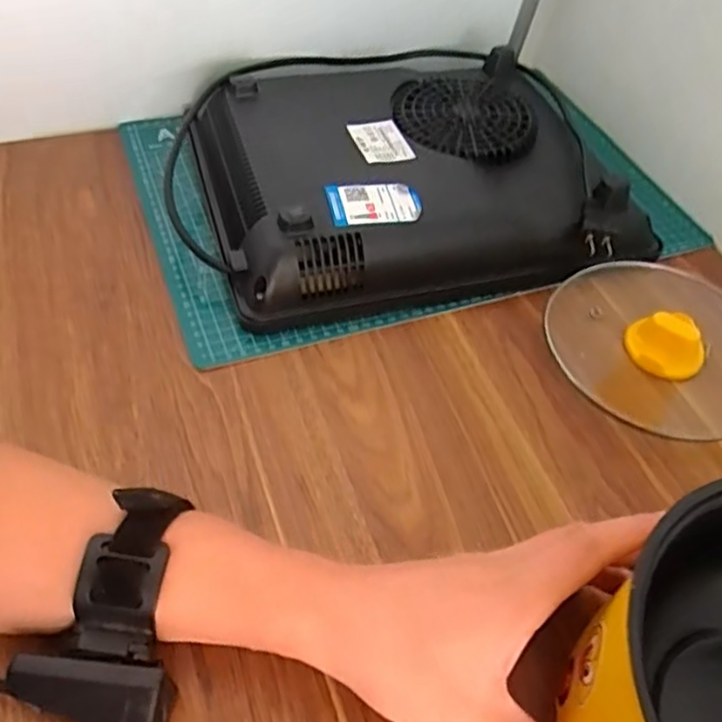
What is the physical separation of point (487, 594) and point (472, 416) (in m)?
0.16

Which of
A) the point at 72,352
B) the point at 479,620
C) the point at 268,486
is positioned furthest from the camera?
the point at 72,352

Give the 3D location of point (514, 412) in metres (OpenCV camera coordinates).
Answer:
(0.101, 0.034, 0.450)

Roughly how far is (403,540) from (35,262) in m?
0.33

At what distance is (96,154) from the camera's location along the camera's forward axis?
1.920 ft

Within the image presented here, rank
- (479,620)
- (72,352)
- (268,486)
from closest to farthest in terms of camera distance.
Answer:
(479,620), (268,486), (72,352)

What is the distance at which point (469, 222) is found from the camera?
0.50m

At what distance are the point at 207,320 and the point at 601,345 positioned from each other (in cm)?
28.9

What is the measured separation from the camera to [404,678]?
0.29 meters

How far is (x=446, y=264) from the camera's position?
50.0cm

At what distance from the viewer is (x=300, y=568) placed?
31.8cm

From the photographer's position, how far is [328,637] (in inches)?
11.69

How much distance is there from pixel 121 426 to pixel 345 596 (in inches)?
7.80

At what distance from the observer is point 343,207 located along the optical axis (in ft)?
1.58

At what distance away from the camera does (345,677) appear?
0.29 metres

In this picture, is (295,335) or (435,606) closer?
(435,606)

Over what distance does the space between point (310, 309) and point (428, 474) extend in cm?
14.3

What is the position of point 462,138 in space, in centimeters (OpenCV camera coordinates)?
(8.3, -18.2, 55.8)

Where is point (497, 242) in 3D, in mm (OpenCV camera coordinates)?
(101, -88, 507)

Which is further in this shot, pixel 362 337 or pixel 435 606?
pixel 362 337

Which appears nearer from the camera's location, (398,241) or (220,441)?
(220,441)

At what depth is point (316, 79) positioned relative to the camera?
23.29 inches

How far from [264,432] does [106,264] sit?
0.632ft
